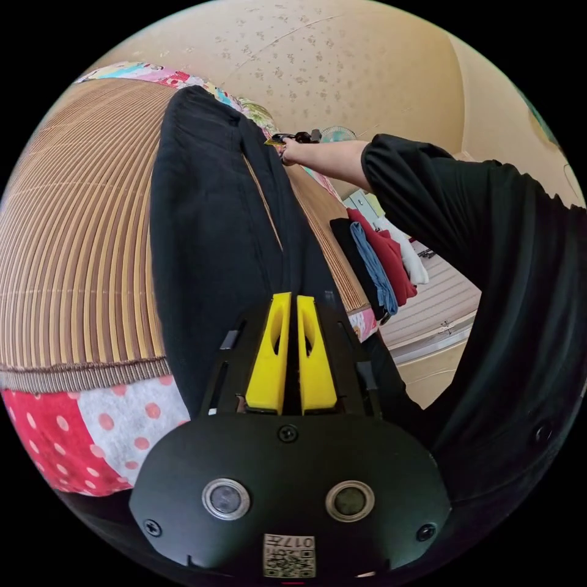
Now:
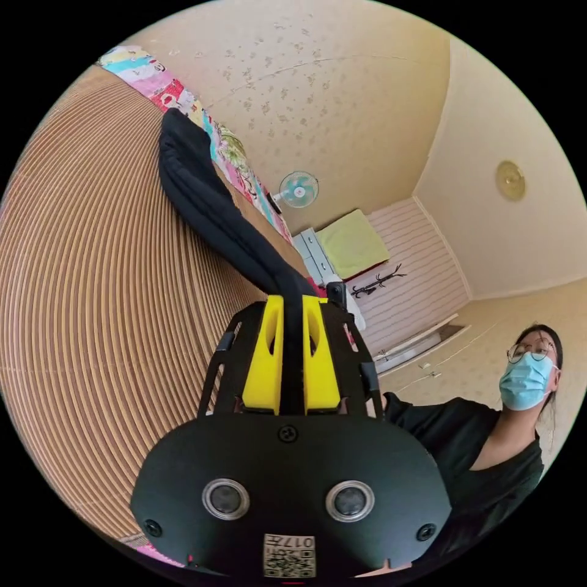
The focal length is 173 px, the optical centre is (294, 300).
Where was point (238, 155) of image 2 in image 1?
[263, 117]
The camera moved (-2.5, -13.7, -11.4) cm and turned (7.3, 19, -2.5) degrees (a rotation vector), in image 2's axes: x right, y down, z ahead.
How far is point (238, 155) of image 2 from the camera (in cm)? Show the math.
In image 1: (263, 117)
Lens distortion: too large to triangulate
Estimated depth ≈ 86.5 cm
